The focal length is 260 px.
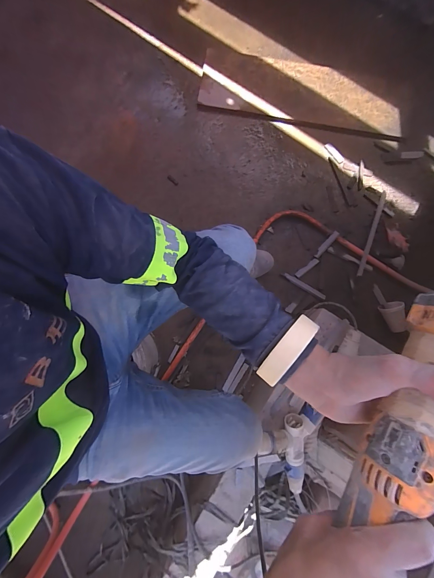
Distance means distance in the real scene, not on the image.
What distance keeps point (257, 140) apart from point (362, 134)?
43.8cm

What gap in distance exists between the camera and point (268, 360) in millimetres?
290

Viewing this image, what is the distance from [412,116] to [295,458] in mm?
1397

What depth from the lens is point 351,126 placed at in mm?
1066

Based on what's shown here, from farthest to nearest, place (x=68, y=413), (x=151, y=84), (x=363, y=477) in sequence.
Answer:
(x=151, y=84) → (x=68, y=413) → (x=363, y=477)

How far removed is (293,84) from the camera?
1.07 metres

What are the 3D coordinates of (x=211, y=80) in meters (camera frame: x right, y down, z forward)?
(-0.023, -0.871, 1.081)

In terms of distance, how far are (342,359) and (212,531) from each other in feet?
2.35

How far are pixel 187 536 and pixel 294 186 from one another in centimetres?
116.0

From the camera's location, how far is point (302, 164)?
3.432 ft

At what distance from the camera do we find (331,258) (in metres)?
1.00

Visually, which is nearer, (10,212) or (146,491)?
(10,212)

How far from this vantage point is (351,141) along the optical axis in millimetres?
1067

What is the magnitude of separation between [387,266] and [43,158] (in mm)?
1125

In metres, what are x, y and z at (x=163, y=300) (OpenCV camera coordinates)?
(-0.092, 0.019, 0.459)

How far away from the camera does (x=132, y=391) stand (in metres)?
0.50

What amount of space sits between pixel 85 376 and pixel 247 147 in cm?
102.0

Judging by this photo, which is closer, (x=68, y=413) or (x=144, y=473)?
(x=68, y=413)

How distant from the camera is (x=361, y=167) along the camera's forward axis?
3.432 ft

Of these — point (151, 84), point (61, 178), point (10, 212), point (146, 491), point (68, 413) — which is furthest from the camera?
point (151, 84)

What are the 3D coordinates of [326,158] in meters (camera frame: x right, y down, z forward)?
(0.450, -0.540, 1.069)

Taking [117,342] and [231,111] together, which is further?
[231,111]

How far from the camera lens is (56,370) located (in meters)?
0.26
